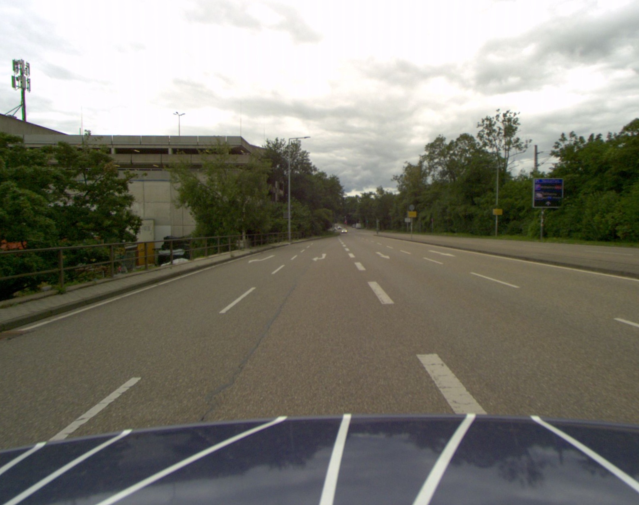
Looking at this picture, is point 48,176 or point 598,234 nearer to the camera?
point 48,176

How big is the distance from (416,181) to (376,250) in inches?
2218

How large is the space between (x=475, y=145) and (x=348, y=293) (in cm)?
3933

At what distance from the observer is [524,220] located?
111 feet

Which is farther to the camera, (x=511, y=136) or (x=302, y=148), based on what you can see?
(x=302, y=148)

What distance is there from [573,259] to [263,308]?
11957 millimetres

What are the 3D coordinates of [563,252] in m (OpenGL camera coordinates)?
(12.22, -0.01, -17.40)

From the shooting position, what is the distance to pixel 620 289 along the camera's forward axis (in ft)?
26.5

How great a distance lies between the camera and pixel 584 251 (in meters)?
17.4

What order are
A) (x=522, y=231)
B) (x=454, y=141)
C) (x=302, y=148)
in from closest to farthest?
1. (x=522, y=231)
2. (x=454, y=141)
3. (x=302, y=148)

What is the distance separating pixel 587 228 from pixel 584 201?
162 inches

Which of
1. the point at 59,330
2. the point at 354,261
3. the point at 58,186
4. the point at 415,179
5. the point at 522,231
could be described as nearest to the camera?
the point at 59,330

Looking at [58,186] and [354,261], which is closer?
[58,186]

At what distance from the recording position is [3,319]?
730 centimetres

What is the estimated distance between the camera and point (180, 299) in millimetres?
9576

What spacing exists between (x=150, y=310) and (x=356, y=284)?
5355mm

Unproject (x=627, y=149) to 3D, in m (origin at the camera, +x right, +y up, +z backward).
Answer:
(19.73, 6.56, -21.54)

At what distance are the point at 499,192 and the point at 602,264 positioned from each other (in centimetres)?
3180

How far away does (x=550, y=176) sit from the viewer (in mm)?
28911

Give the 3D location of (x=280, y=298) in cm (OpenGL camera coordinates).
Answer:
(-91, -110, -909)

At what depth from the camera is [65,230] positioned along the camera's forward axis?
12.2m

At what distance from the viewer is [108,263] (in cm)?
1196

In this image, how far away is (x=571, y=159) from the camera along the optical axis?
2802 centimetres
